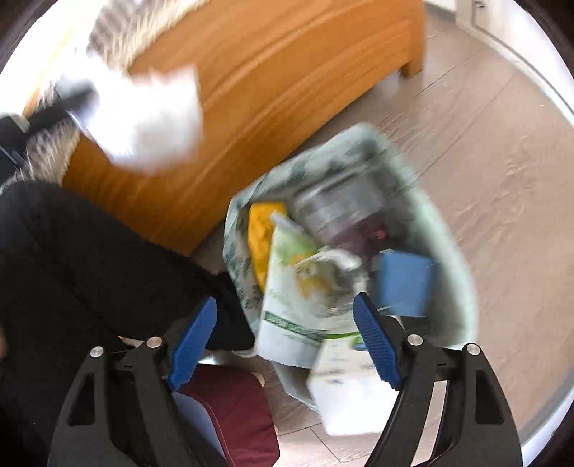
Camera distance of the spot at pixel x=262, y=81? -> Roughly 0.240 m.
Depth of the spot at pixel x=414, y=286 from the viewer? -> Approximately 0.172 m.
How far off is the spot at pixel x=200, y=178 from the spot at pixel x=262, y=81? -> I'd say 0.173 m.
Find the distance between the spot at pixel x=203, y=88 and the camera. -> Around 0.204 m.
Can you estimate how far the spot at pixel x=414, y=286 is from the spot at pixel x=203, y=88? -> Somewhere around 0.307 m.
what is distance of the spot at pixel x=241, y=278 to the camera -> It's 0.241 m away.
